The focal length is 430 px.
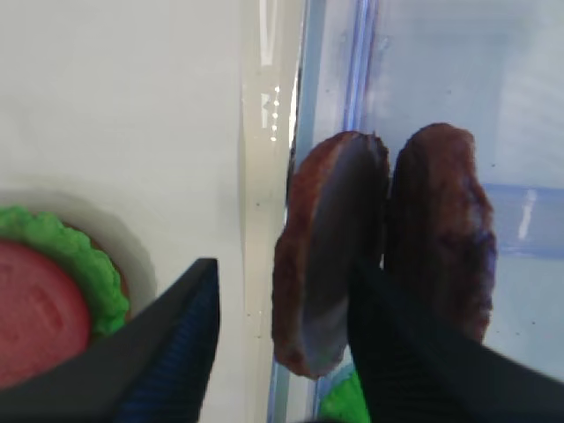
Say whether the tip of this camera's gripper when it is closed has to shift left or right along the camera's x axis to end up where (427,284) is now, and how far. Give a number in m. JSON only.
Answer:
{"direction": "right", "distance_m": 0.043}

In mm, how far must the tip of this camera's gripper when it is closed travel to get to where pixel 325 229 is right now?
25

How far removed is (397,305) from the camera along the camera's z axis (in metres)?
0.090

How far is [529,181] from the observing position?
0.203 metres

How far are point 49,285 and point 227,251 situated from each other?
0.081m

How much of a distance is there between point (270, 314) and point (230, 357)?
3.4 centimetres

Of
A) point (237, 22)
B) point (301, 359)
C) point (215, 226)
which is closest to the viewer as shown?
point (301, 359)

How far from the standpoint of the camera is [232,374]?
0.237m

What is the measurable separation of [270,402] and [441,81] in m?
0.187

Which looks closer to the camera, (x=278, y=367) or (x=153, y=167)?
(x=153, y=167)

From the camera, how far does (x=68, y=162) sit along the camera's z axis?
0.213m

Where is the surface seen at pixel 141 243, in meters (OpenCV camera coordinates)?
(-0.074, 0.023, 0.222)

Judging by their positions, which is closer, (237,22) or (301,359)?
(301,359)

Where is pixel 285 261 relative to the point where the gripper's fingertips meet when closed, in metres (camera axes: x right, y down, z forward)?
(0.001, -0.006, 0.008)

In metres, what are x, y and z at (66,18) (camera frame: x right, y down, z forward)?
(-0.098, -0.081, 0.196)

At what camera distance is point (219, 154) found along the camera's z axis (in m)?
0.208

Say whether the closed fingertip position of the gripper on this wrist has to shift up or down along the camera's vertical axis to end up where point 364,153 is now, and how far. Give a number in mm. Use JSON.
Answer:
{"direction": "up", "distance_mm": 41}

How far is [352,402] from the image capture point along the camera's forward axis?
0.224 metres

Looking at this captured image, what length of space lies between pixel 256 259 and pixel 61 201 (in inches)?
4.05

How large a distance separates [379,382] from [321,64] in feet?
0.475

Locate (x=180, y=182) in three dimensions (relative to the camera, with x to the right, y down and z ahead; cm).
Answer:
(-5.1, -0.8, 21.2)

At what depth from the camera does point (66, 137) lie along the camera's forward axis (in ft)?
0.690

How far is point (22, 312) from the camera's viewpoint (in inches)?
7.86

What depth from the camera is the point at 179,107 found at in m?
0.203

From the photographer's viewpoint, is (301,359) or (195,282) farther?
(301,359)

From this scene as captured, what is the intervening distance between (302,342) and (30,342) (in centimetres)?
14.3

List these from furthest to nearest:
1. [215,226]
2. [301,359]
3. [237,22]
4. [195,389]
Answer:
[215,226] > [237,22] > [301,359] > [195,389]
